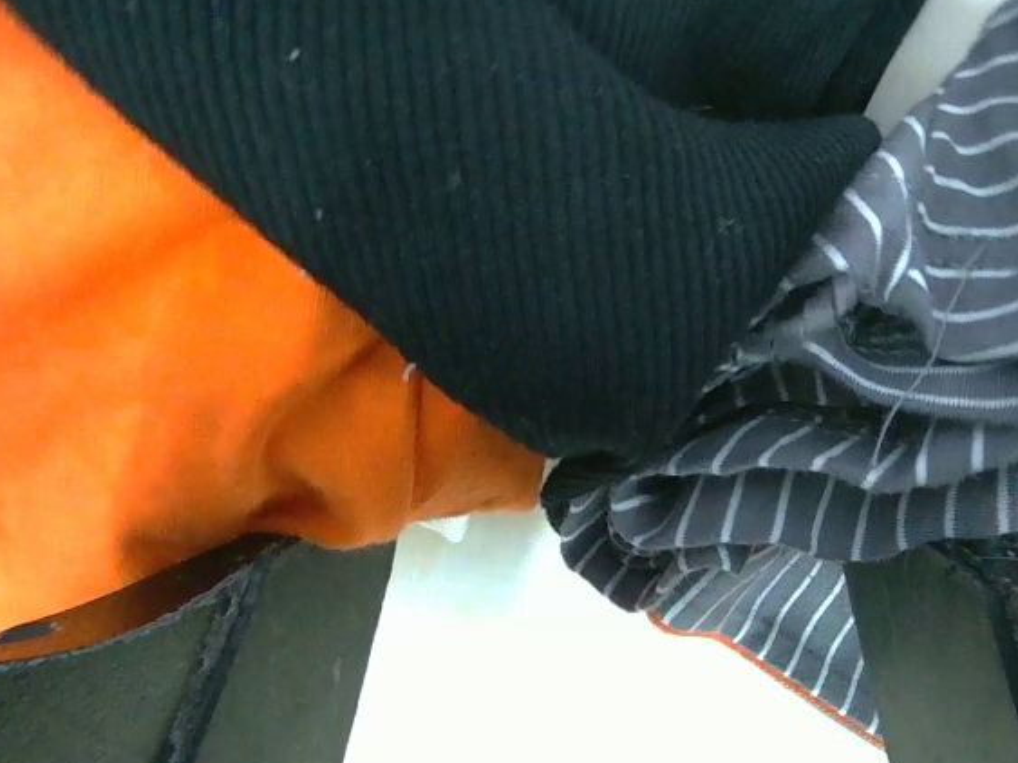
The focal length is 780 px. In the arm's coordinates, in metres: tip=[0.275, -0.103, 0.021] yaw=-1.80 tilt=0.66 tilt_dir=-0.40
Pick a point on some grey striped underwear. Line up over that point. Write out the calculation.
Grey striped underwear: at (1008, 375)
Going straight down, the gripper lands at: (613, 486)
Gap right in the image ≈ 0.037 m
Gap up in the image ≈ 0.033 m
Image right, in the arm's axes = (cos(yaw), sin(yaw)) = (cos(-1.80), sin(-1.80)) = (-0.227, -0.974)
Image up, in the arm's axes = (-sin(yaw), cos(yaw)) = (0.974, -0.227)
Move = gap right · image right + gap up · image up = 0.037 · (-0.227, -0.974) + 0.033 · (0.974, -0.227) = (0.024, -0.044) m
New position = tip + move = (0.275, -0.103) + (0.024, -0.044) = (0.299, -0.147) m
Distance to move = √(0.024² + (-0.044)²) = 0.050 m
Lined up before the move (within 0.02 m)? 0.050 ≥ 0.02, so no
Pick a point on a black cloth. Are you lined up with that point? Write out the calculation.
Black cloth: at (545, 141)
Going straight down, the gripper lands at: (613, 486)
Gap right in the image ≈ -0.015 m
Gap up in the image ≈ 0.058 m
Image right, in the arm's axes = (cos(yaw), sin(yaw)) = (cos(-1.80), sin(-1.80)) = (-0.227, -0.974)
Image up, in the arm's axes = (-sin(yaw), cos(yaw)) = (0.974, -0.227)
Move = gap right · image right + gap up · image up = -0.015 · (-0.227, -0.974) + 0.058 · (0.974, -0.227) = (0.060, 0.001) m
New position = tip + move = (0.275, -0.103) + (0.060, 0.001) = (0.335, -0.102) m
Distance to move = √(0.060² + 0.001²) = 0.060 m
Lined up (within 0.02 m)? 0.060 ≥ 0.02, so no
